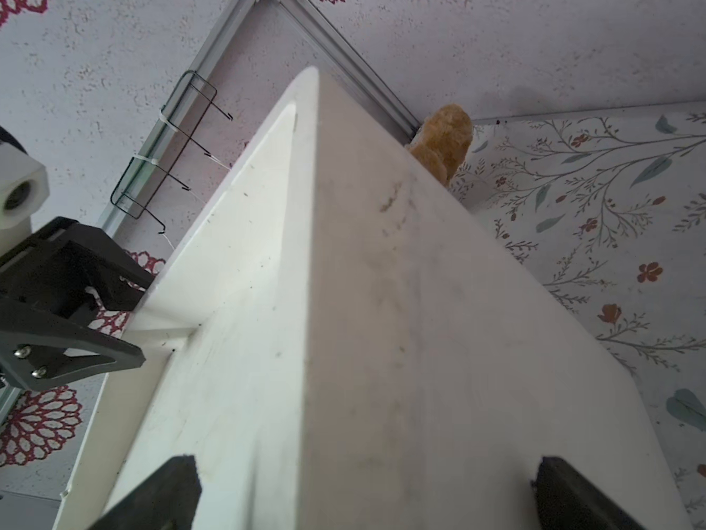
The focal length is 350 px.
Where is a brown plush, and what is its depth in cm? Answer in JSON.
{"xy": [449, 143], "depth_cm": 44.4}
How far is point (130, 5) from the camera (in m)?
0.55
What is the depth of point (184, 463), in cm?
9.1
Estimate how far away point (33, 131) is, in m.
0.54
